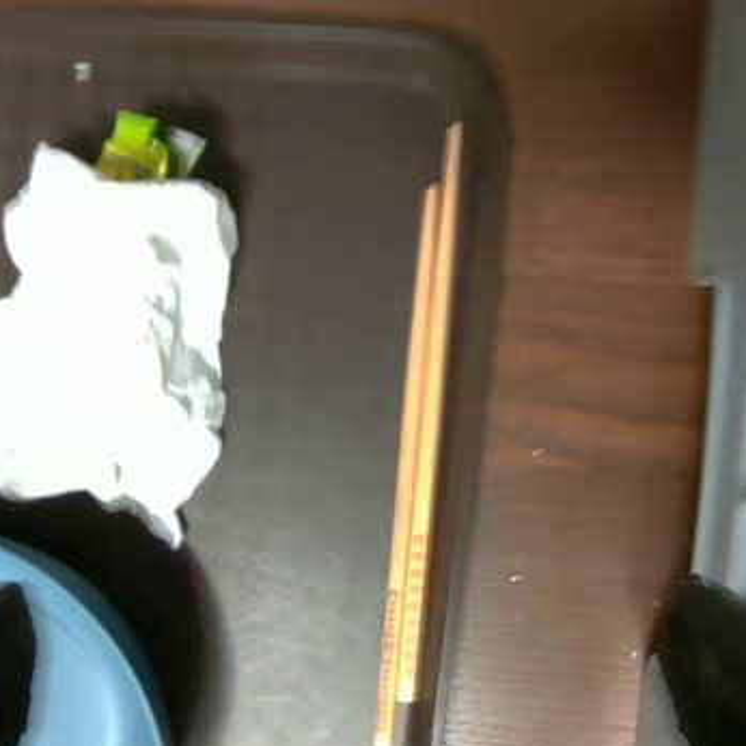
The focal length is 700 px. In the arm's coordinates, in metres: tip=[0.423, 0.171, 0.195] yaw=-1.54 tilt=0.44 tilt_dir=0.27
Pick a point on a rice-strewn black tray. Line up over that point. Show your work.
Rice-strewn black tray: at (322, 104)
Spot straight below the gripper: (392, 468)
Error right in the picture ≈ -0.031 m
Error up in the picture ≈ 0.154 m
Picture right, in the arm's axes = (cos(yaw), sin(yaw)) = (cos(-1.54), sin(-1.54)) = (0.031, -1.000)
Picture up, in the arm's axes = (-sin(yaw), cos(yaw)) = (1.000, 0.031)
Move = error right * picture right + error up * picture up = -0.031 * (0.031, -1.000) + 0.154 * (1.000, 0.031) = (0.153, 0.036) m
New position = tip + move = (0.423, 0.171) + (0.153, 0.036) = (0.576, 0.207) m
Distance to move = sqrt(0.153^2 + 0.036^2) = 0.157 m
Lined up before the move (within 0.02 m)? 0.157 >= 0.02, so no
